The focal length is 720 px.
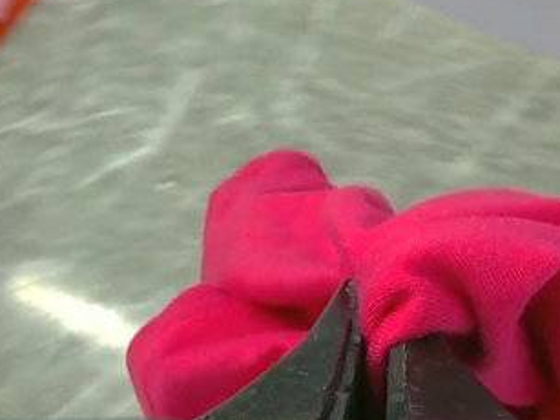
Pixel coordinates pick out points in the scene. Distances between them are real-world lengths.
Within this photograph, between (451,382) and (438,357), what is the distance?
1.0 cm

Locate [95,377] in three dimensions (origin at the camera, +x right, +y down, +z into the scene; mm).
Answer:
(-142, 132, 599)

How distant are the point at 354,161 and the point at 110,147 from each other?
0.22 meters

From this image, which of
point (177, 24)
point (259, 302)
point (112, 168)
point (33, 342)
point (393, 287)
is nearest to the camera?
point (393, 287)

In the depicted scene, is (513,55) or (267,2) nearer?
(513,55)

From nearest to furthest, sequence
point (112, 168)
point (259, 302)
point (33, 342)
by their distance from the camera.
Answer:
point (259, 302)
point (33, 342)
point (112, 168)

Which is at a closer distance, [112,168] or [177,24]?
[112,168]

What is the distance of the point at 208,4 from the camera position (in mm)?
749

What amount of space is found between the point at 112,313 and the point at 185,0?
328mm

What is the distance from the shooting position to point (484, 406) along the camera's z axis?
80 millimetres

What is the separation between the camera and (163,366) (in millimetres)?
158

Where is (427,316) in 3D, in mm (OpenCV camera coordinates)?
(24, 17, 113)

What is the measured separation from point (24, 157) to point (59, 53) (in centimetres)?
11.5

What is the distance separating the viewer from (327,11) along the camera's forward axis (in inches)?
28.92

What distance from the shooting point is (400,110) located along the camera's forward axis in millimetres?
678

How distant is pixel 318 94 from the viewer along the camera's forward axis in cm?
69.3

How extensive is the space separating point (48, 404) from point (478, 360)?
533 mm

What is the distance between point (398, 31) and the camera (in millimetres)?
716

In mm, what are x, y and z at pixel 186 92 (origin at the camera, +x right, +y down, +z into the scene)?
(-86, -112, 706)

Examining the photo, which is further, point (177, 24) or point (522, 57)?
point (177, 24)

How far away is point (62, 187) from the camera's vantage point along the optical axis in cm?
67.5

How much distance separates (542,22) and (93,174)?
1.446 feet

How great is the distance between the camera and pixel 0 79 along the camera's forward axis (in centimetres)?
73.1
